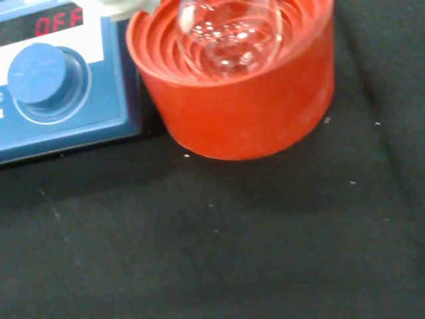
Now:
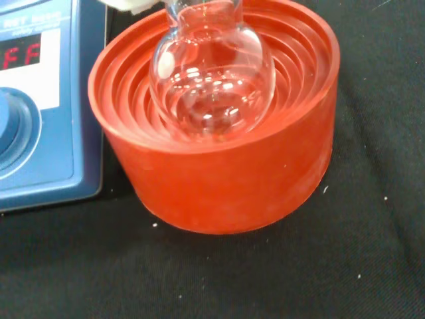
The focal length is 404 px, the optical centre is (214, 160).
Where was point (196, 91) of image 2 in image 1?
[215, 41]
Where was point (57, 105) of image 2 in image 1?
[102, 59]
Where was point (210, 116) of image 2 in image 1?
[229, 62]
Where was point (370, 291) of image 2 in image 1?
[361, 193]
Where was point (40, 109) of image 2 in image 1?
[88, 63]
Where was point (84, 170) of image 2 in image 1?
[128, 111]
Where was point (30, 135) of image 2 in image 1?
[82, 85]
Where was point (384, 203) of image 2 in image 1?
[375, 127]
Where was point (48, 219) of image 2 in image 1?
[99, 156]
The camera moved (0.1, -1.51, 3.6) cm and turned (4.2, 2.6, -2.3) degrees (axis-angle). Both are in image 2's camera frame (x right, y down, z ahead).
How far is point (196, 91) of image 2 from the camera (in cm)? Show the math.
Same point in image 1: (215, 41)
Lens distortion: small
Without the rotation = (215, 41) rotated by (-4.2, -2.6, 2.3) degrees = (201, 72)
Disparity in y = 72 - 91 = -19 px
Pixels from centre = 72 - 160 = -88 px
Depth = (focal length * move down - pixels from centre * move ahead) / disparity = (404 * (-1.51) - (-88) * 3.6) / (-19) = (-610.04 - (-316.8)) / (-19) = -293.24 / (-19) = 15.4 cm
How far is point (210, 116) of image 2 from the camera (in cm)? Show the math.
Same point in image 1: (229, 62)
Lens distortion: small
Without the rotation = (229, 62) rotated by (-4.2, -2.6, 2.3) degrees = (214, 93)
Disparity in y = 93 - 116 = -23 px
Pixels from centre = 93 - 160 = -67 px
Depth = (focal length * move down - pixels from centre * move ahead) / disparity = (404 * (-1.51) - (-67) * 3.6) / (-23) = (-610.04 - (-241.2)) / (-23) = -368.84 / (-23) = 16.0 cm
